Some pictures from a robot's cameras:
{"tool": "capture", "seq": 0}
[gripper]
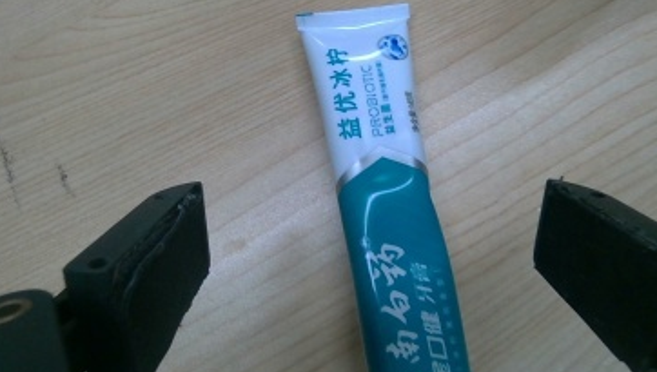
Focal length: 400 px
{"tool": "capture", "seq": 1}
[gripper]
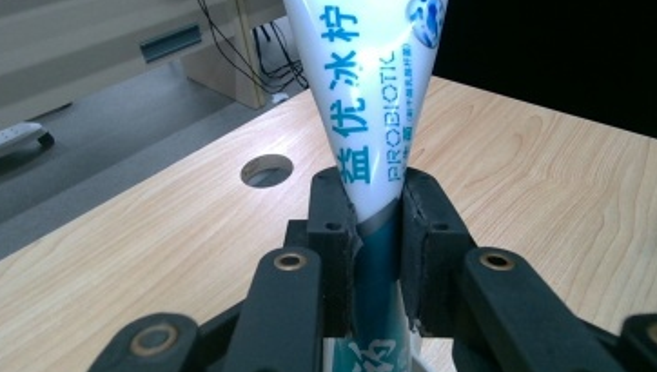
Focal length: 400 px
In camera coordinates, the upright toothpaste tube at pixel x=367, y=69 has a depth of eight centimetres.
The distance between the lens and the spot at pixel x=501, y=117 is forty centimetres.
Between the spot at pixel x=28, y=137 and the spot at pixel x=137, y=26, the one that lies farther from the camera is the spot at pixel x=28, y=137.
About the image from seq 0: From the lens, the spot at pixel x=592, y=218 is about eight centimetres away.
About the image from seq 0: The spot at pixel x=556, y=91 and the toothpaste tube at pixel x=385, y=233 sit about nine centimetres from each other.
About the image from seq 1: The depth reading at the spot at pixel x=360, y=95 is eight centimetres.
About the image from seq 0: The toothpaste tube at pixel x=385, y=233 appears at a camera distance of thirteen centimetres.
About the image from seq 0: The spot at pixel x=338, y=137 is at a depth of fourteen centimetres.
